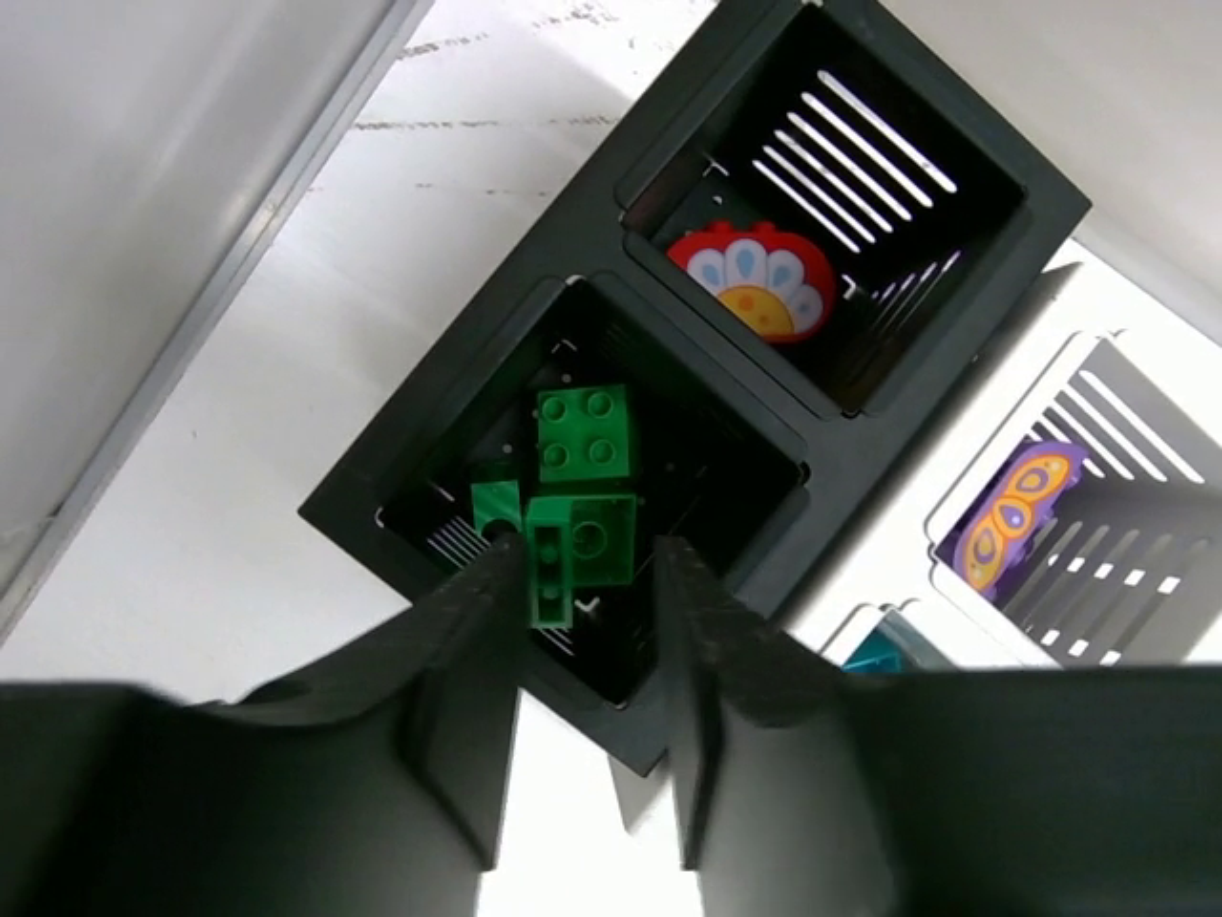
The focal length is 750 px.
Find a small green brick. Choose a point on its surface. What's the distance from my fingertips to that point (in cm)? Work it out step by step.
Where the fingertips would meet: at (587, 550), depth ≈ 14.9 cm
Small green brick: at (587, 440), depth ≈ 25.2 cm
Forward = object depth − fingertip depth = 25.2 − 14.9 = 10.3 cm
Right of the fingertips ≈ -0.4 cm
Down from the fingertips ≈ -2.6 cm
Straight-line distance = √(forward² + right² + down²) = √(10.3² + (-0.4)² + (-2.6)²) = 10.6 cm
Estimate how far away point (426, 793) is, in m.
0.083
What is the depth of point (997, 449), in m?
0.189
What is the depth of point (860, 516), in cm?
19.1
